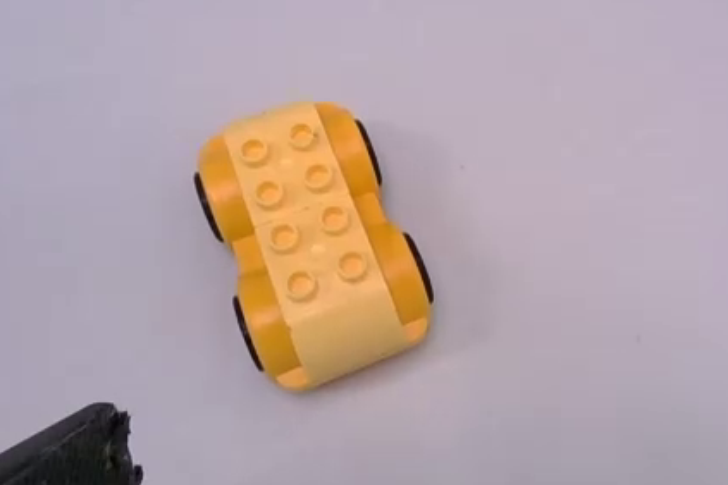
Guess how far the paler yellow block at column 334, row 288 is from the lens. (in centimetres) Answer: 20.0 cm
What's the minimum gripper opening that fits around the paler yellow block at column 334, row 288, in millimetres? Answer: 50 mm
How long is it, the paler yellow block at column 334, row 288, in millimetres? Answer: 88 mm
